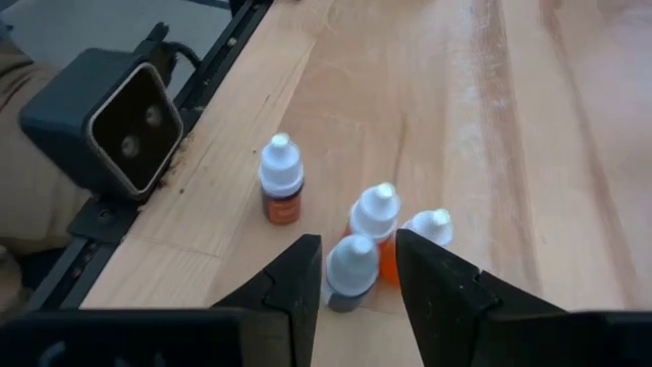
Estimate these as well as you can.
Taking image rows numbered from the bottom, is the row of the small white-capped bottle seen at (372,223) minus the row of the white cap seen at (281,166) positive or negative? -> negative
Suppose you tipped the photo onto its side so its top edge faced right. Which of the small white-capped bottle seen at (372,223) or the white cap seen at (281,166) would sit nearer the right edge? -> the white cap
